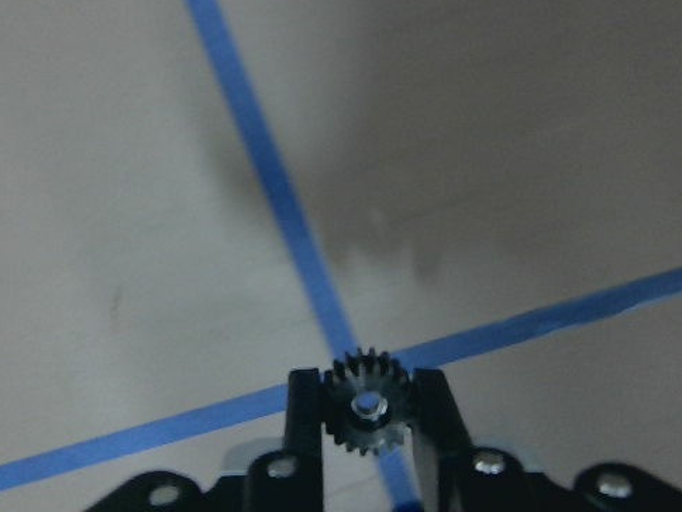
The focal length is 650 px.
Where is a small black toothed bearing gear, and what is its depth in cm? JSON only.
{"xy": [365, 385], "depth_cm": 14.3}
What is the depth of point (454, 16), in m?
0.203
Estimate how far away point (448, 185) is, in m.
0.212
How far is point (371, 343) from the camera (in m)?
0.222
